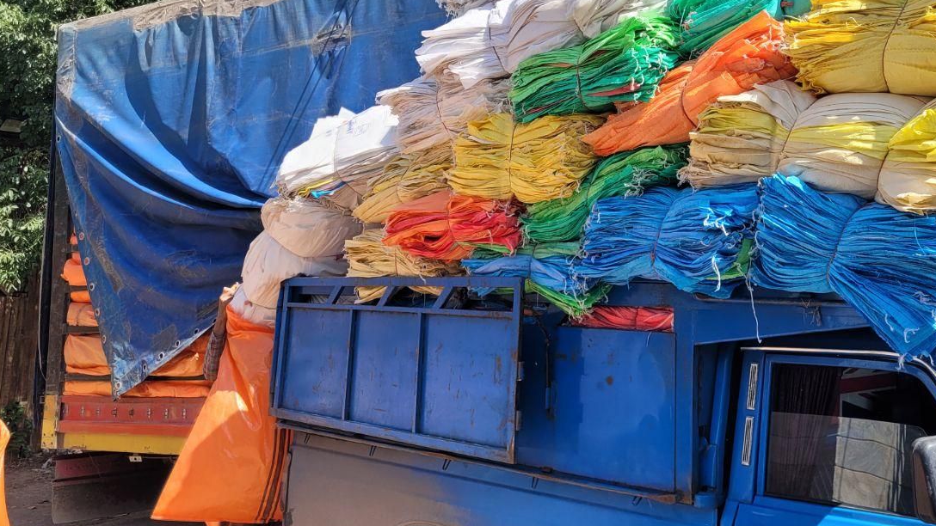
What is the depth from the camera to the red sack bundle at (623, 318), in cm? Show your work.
Opposite edges: (572, 319), (673, 322)
Actual size across the line of sight: about 38.4 cm
Apparent size = sqrt((673 - 572)^2 + (322 - 319)^2) = 101 px
Focal length: about 900 px
Distance = focal length * actual size / apparent size = 900 * 38.4 / 101 = 342.2 cm
